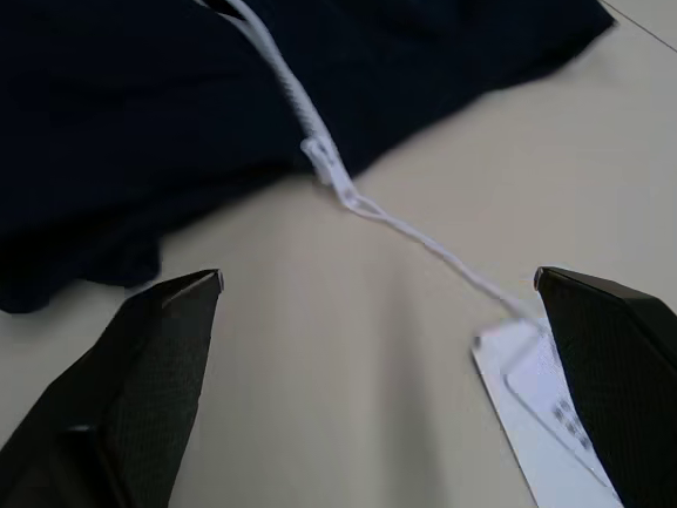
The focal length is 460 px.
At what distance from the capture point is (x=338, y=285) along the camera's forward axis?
0.181 metres

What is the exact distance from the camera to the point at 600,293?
7.8cm

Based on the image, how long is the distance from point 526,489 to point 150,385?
0.133 meters

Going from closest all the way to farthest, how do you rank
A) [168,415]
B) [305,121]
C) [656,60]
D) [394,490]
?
1. [168,415]
2. [394,490]
3. [305,121]
4. [656,60]

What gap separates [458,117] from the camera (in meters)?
0.239

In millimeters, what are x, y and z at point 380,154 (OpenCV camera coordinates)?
(20, -47, 214)

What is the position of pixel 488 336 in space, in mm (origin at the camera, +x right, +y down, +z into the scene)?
(57, 31, 175)

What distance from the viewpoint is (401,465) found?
0.490ft

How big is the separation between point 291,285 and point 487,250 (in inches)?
3.30

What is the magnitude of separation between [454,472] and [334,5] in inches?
8.74

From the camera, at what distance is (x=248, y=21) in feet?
0.692

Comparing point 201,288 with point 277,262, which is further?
point 277,262

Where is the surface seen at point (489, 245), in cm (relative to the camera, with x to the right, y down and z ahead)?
(6.5, -0.4, 19.6)

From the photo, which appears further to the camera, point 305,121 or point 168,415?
point 305,121

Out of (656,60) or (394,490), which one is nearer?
(394,490)

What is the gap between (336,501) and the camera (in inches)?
5.57

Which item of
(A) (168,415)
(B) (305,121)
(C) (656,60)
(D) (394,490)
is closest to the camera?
(A) (168,415)

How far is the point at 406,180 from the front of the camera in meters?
0.212

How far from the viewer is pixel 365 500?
0.143 meters

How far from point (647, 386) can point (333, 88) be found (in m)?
0.178

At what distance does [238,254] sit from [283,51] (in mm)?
99

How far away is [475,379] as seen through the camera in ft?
0.546

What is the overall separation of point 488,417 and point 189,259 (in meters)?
0.124
